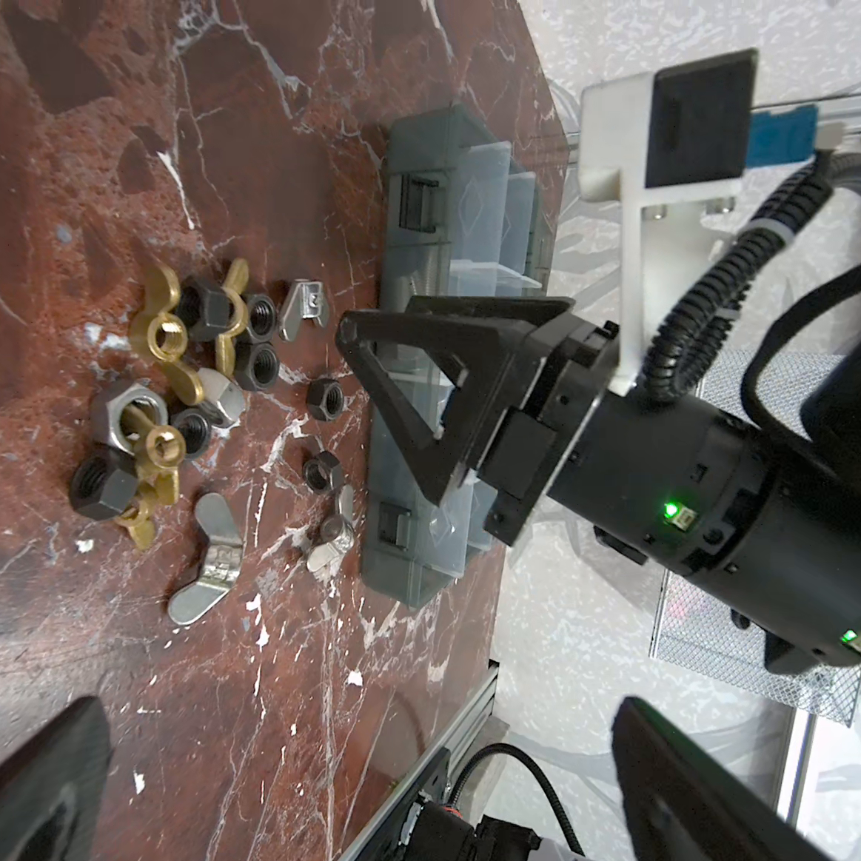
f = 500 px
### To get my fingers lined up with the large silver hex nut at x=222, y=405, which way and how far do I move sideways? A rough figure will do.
6 centimeters left

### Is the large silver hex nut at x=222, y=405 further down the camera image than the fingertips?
no

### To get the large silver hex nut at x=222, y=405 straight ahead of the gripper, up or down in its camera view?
up

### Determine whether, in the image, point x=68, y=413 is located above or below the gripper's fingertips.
above

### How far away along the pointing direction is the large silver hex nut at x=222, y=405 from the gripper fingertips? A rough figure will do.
~12 centimeters

